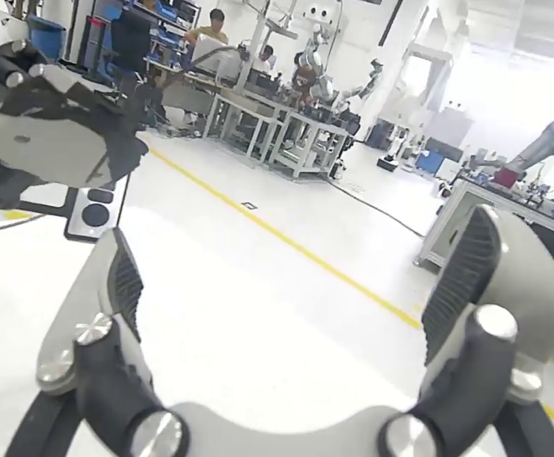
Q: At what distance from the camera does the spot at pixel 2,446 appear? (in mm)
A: I'd say 328 mm.
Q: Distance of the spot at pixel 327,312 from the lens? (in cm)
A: About 202.3 cm from the camera.
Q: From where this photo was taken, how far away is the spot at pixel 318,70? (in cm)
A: The spot at pixel 318,70 sits about 364.0 cm away.
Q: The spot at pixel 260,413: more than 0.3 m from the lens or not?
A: Yep.
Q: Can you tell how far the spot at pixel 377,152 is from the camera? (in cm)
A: That's 651.8 cm.
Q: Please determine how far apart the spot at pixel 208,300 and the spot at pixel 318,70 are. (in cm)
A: Roughly 363.8 cm in a straight line.
